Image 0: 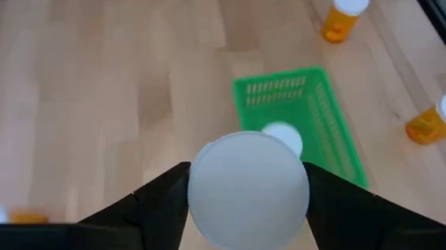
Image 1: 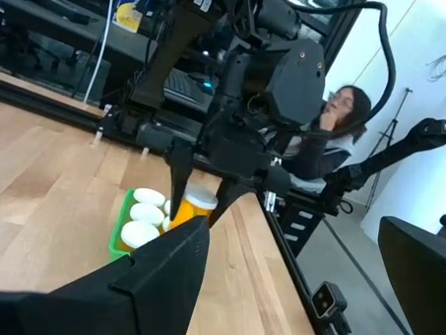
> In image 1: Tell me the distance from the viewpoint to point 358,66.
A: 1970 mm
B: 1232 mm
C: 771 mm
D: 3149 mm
D: 3149 mm
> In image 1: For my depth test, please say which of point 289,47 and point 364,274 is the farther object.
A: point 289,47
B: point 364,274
B: point 364,274
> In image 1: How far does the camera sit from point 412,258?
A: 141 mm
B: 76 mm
B: 76 mm
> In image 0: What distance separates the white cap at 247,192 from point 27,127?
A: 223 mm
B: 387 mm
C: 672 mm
B: 387 mm
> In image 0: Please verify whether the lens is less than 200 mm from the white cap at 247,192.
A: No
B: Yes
B: Yes
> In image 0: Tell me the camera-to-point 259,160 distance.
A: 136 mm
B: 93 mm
B: 93 mm
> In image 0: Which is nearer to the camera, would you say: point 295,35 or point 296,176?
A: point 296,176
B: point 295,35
A: point 296,176
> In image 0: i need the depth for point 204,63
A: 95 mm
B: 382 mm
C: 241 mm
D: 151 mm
B: 382 mm
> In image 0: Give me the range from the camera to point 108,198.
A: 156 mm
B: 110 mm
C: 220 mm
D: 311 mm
D: 311 mm
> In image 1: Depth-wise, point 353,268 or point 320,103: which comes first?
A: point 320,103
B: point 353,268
A: point 320,103
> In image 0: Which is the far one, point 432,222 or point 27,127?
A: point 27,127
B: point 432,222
A: point 27,127
